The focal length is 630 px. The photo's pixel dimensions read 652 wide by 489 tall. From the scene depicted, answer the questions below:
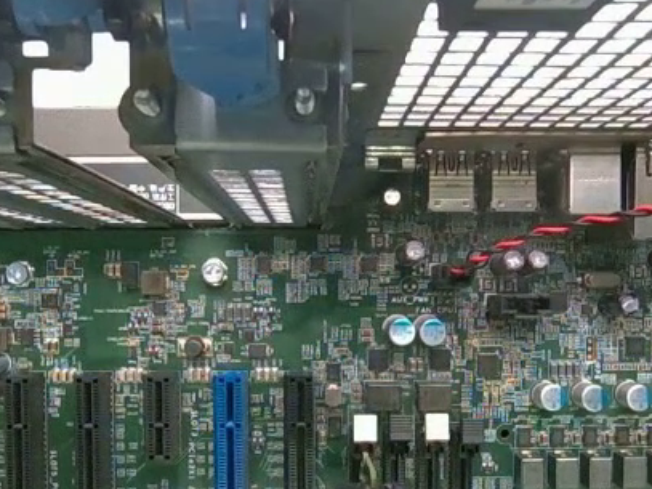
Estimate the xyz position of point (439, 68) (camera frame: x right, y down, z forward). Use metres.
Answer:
(0.021, -0.032, 0.117)

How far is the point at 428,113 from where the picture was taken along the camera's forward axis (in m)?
0.147

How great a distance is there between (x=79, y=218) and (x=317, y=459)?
0.098 metres

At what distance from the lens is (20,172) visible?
0.098m

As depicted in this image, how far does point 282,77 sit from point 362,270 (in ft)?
0.377

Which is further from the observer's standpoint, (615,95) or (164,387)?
(164,387)

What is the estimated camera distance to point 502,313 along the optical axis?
18.1 cm

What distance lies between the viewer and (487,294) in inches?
7.62

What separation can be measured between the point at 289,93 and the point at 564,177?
112 mm

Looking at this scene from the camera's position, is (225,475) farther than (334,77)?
Yes

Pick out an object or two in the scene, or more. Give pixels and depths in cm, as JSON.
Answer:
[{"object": "green motherboard", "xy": [298, 319], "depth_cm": 19.2}]

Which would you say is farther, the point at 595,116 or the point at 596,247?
the point at 596,247

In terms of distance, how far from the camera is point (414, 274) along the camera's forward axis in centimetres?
19.4

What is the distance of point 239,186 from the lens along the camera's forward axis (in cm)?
11.4

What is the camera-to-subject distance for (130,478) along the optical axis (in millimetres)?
188

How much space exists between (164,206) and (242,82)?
91 mm

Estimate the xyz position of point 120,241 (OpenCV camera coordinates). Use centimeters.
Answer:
(-6.2, -0.1, 19.2)

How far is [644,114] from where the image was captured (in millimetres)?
150
